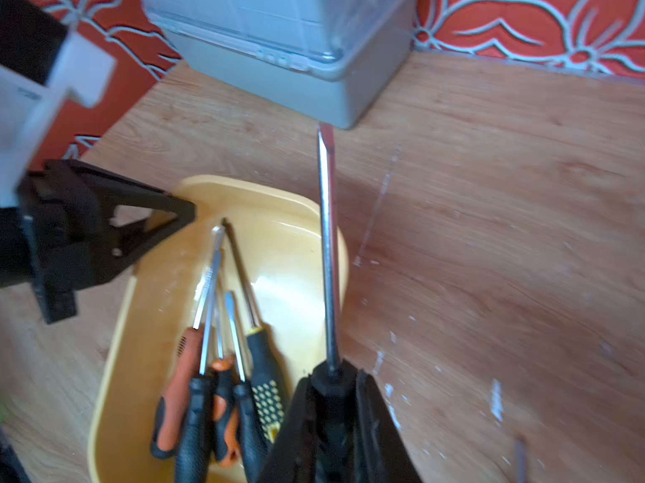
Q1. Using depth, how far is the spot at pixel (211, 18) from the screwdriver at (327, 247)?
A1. My estimate is 0.479 m.

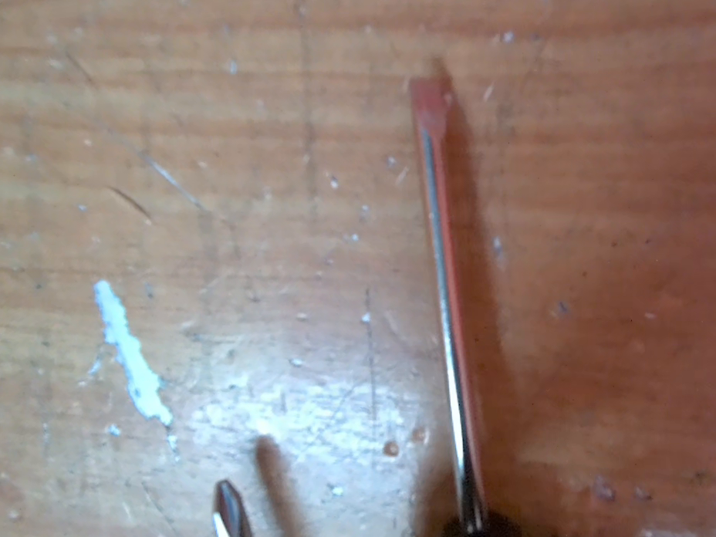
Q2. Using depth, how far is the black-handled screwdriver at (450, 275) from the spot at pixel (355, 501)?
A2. My estimate is 0.048 m.

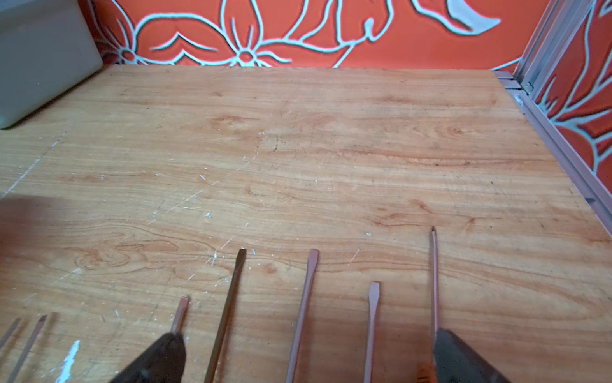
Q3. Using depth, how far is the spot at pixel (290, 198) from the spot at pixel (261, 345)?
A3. My estimate is 0.117 m.

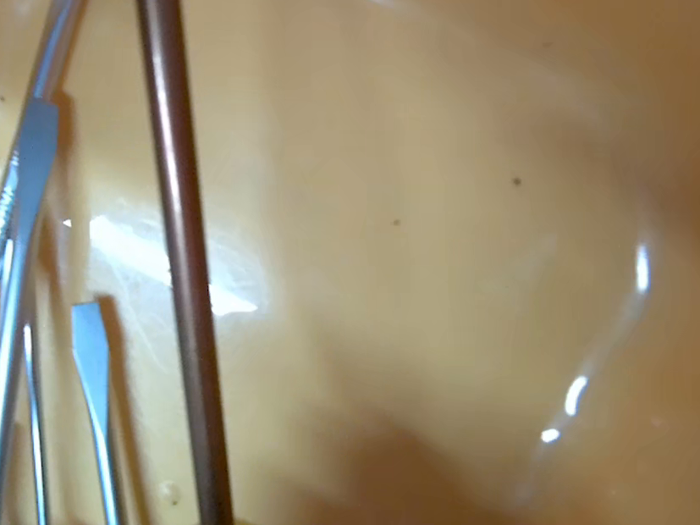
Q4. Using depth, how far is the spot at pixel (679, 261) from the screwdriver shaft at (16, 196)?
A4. My estimate is 0.112 m.

